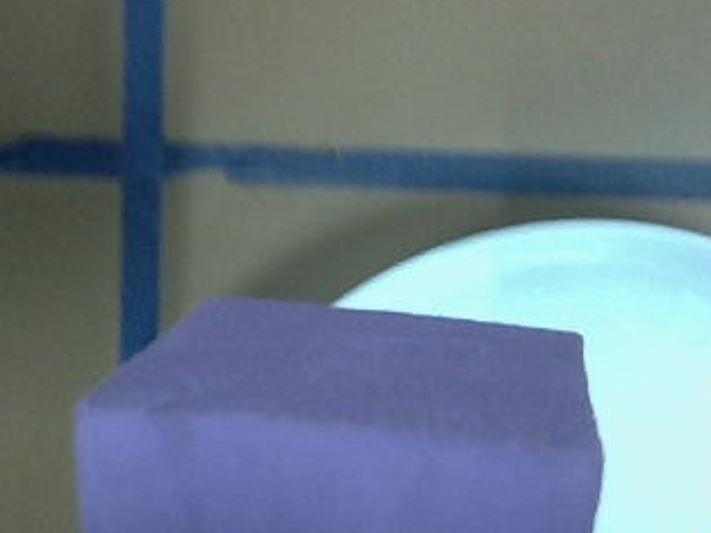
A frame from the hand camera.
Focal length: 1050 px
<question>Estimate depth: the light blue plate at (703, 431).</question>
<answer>0.272 m.</answer>
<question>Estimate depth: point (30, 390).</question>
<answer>0.257 m.</answer>
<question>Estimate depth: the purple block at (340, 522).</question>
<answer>0.121 m.</answer>
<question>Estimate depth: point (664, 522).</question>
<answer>0.277 m.</answer>
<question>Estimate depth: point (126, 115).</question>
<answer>0.247 m.</answer>
